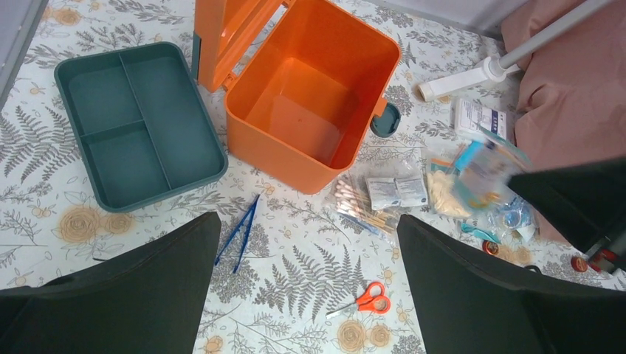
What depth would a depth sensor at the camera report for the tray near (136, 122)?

0.404 m

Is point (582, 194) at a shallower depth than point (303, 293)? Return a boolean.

True

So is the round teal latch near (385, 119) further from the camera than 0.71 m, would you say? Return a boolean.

False

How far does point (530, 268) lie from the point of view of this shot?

0.523 m

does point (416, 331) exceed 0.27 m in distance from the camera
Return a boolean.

True

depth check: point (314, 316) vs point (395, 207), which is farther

Point (395, 207)

